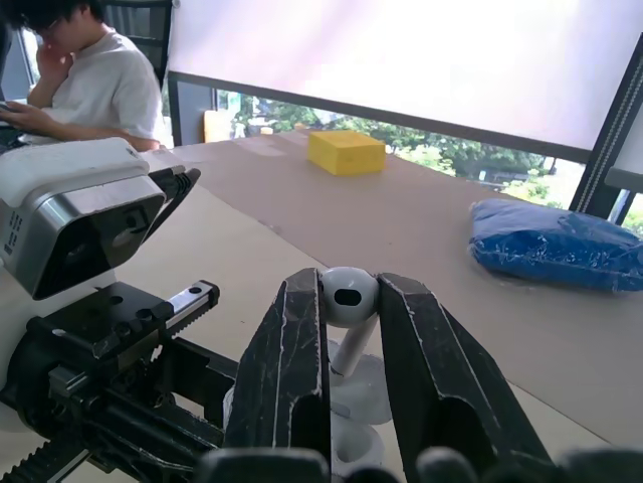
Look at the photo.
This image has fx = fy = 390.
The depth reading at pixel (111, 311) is 14.6 cm.
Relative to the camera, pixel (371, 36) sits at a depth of 85.1 cm.
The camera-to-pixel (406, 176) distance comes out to 66.1 cm.
